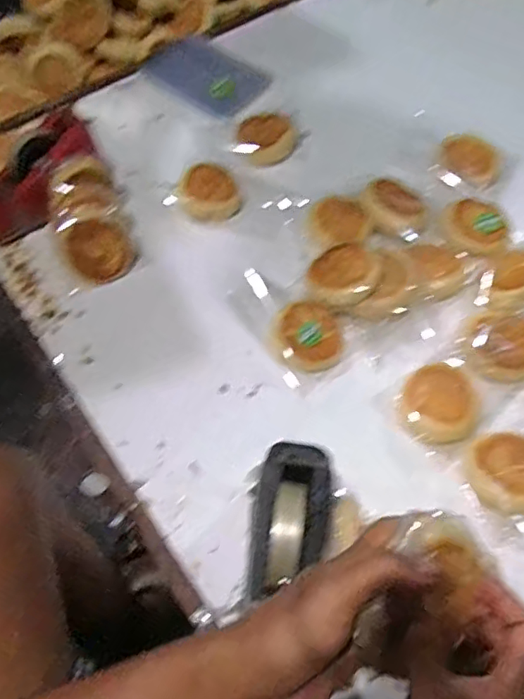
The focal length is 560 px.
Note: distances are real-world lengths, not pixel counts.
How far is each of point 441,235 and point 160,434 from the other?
46.8 cm

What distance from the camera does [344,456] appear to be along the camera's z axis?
2.276 ft

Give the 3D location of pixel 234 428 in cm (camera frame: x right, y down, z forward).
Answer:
(-3.4, 9.7, 68.2)

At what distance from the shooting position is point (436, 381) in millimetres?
674

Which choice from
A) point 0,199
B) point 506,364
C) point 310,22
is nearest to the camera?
point 506,364

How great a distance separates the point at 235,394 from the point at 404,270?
280mm

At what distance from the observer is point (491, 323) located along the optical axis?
2.303ft

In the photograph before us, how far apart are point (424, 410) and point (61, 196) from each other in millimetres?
562

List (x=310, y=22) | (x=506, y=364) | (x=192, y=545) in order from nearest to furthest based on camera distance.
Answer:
(x=192, y=545) < (x=506, y=364) < (x=310, y=22)

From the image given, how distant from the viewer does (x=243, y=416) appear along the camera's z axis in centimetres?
68.9

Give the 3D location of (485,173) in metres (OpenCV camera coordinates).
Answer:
(0.334, -0.263, 0.833)

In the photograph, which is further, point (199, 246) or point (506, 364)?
point (199, 246)

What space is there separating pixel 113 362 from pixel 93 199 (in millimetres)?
243

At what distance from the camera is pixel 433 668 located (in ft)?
1.00

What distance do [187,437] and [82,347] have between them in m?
0.20

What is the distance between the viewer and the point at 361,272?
2.428 ft

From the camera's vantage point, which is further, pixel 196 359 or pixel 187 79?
pixel 187 79

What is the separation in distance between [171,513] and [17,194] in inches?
19.37

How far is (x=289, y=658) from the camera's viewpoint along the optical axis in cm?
28.2

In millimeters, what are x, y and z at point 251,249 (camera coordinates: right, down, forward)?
(-14, -137, 763)

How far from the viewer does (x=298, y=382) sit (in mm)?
701

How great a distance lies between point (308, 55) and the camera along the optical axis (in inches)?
39.14

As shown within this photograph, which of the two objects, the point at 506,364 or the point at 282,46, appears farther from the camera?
the point at 282,46
